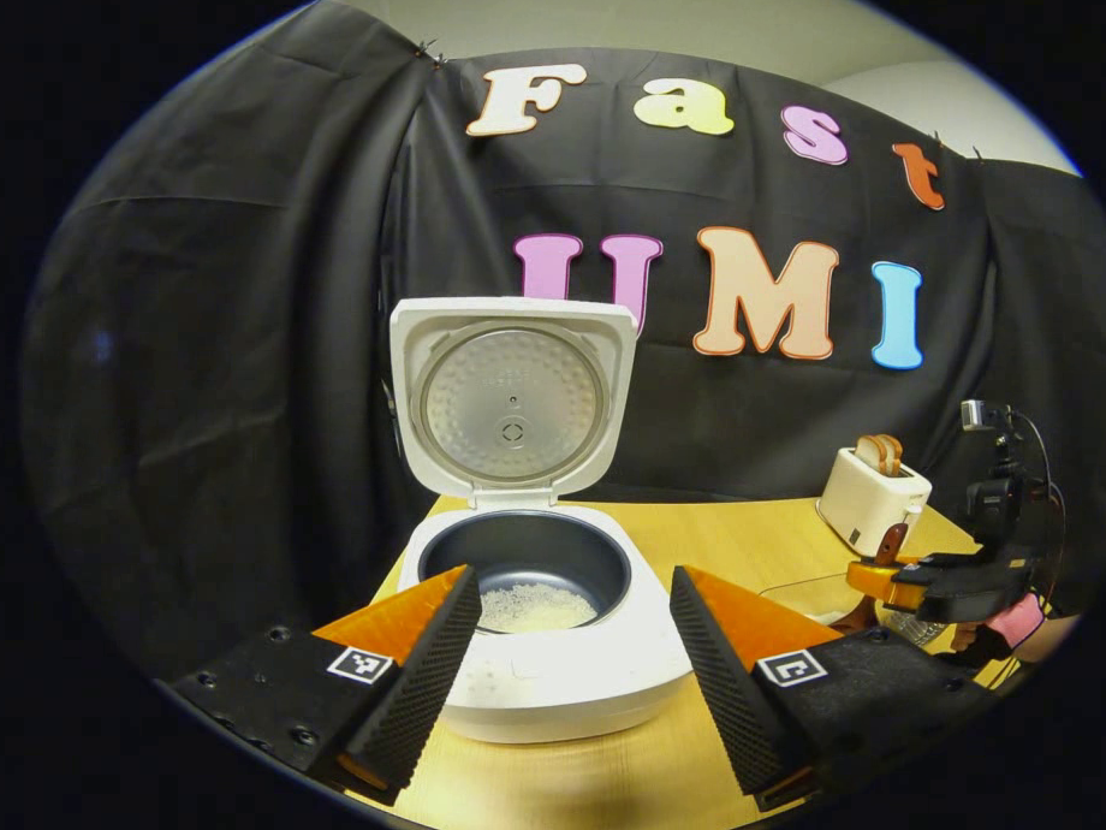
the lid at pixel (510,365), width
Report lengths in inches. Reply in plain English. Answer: The breadth of the lid at pixel (510,365) is about 9.1 inches.
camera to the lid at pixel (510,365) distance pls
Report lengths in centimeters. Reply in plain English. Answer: The z-distance from the camera to the lid at pixel (510,365) is 35.8 centimeters.
